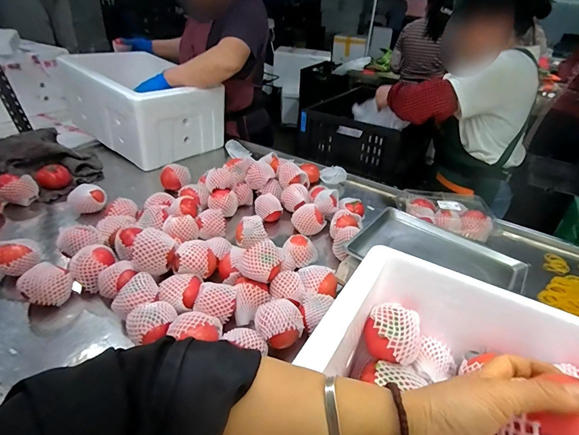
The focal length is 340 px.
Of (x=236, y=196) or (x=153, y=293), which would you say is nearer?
(x=153, y=293)

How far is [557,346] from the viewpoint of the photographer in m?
0.412

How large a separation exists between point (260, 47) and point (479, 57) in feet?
2.622

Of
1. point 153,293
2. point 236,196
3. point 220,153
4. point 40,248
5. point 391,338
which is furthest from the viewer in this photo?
point 220,153

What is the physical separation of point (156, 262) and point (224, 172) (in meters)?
0.391

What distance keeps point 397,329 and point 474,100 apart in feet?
2.926

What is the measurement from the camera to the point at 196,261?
72.8cm

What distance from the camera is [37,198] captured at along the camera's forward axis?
1.027 m

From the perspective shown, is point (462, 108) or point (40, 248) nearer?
point (40, 248)

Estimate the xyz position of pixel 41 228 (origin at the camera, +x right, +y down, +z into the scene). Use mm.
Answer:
(-644, 28, 928)

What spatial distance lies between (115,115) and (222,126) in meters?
0.378

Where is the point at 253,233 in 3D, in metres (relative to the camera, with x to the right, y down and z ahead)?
(-0.088, 0.039, 0.855)

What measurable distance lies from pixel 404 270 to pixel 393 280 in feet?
0.077

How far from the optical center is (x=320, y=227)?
37.60 inches

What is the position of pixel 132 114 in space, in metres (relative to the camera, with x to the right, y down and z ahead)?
(-0.511, -0.336, 1.155)

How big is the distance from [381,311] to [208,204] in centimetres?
64.7

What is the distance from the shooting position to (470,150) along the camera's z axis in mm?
1188

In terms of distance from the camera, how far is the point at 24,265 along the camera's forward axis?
75.9cm

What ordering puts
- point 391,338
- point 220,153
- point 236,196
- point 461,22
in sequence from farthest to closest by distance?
point 220,153 → point 461,22 → point 236,196 → point 391,338

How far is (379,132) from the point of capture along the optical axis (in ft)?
4.041

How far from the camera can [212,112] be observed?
52.00 inches

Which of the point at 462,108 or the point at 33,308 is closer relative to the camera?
the point at 33,308

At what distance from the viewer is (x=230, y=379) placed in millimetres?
220
